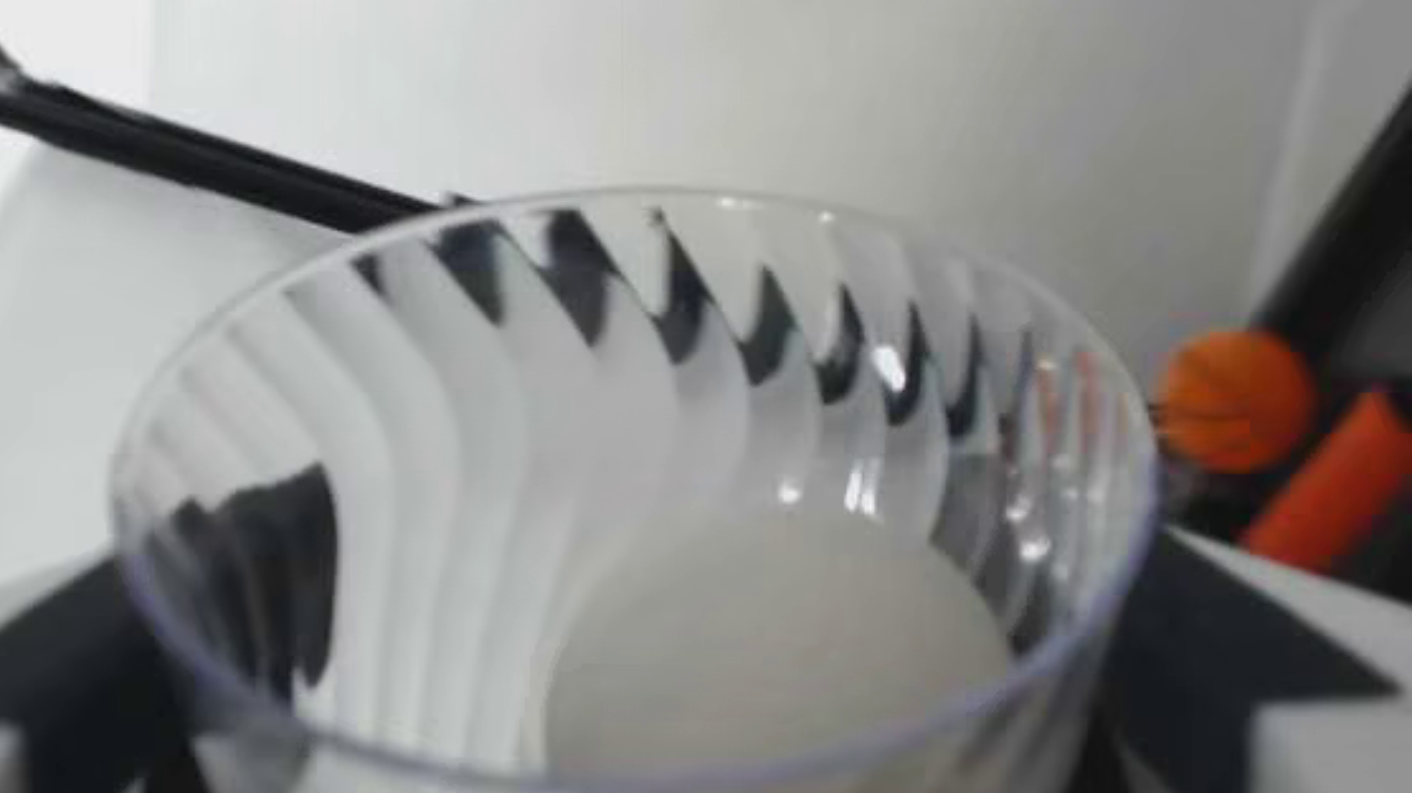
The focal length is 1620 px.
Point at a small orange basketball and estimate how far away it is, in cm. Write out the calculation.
Pixel: (1235, 393)
Edge pixels: (1159, 401), (1314, 401)
Apparent span = 1314 − 1159 = 155 px
True span ≈ 6.7 cm
Depth = focal length × true span ÷ apparent span = 1620 × 6.7 ÷ 155 = 70.0 cm
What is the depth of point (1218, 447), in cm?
72.5
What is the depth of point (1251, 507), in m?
0.754
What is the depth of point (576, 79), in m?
0.754
